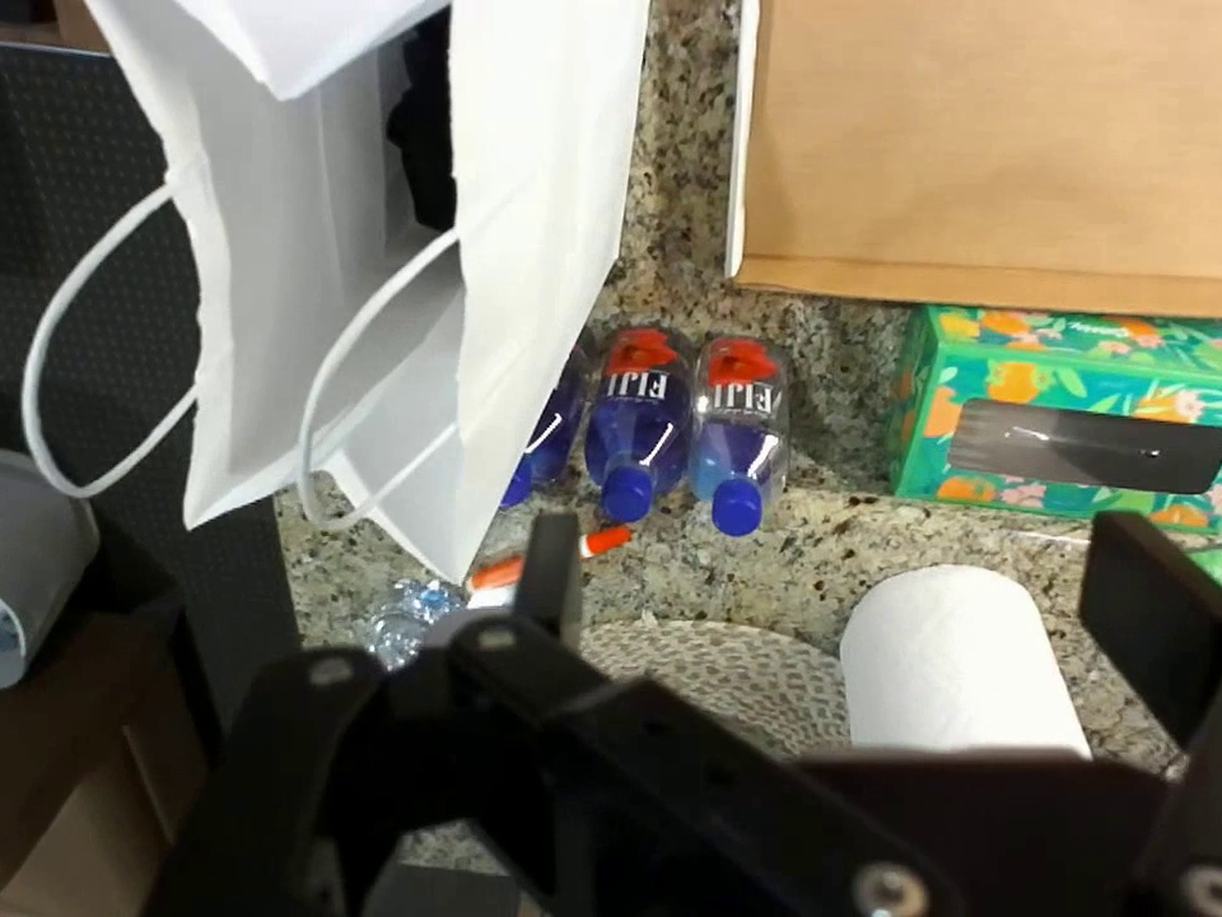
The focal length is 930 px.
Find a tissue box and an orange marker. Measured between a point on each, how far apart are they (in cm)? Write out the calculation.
Tissue box: pixel (1069, 415), depth ~ 59.9 cm
Orange marker: pixel (600, 543), depth ~ 64.8 cm
Difference across the image ~ 31.7 cm
Depth difference = 64.8 - 59.9 = 4.9 cm
Distance = sqrt(difference across the image**2 + depth difference**2) = sqrt(31.7**2 + 4.9**2) = 32.1 cm
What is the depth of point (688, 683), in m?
0.733
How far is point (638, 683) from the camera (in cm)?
9.9
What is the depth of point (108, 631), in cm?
204.9
